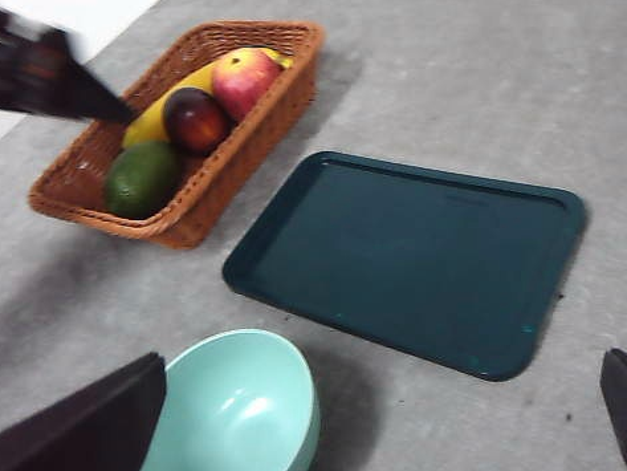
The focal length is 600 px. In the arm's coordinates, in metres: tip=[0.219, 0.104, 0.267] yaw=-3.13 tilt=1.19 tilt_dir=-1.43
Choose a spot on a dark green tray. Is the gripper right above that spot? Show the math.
Dark green tray: pixel (432, 264)
Going straight down, the gripper lands: below the image
Error right in the image ~ -0.033 m
Error up in the image ~ 0.234 m
Image right, in the arm's axes = (cos(yaw), sin(yaw)) = (cos(-3.13), sin(-3.13)) = (-1.000, -0.012)
Image up, in the arm's axes = (-sin(yaw), cos(yaw)) = (0.012, -1.000)
Move = error right * image right + error up * image up = -0.033 * (-1.000, -0.012) + 0.234 * (0.012, -1.000) = (0.036, -0.234) m
Target = tip + move = (0.219, 0.104) + (0.036, -0.234) = (0.255, -0.130) m
Distance to move = sqrt(0.036**2 + (-0.234)**2) = 0.237 m
Lined up (within 0.02 m)? 0.237 >= 0.02, so no
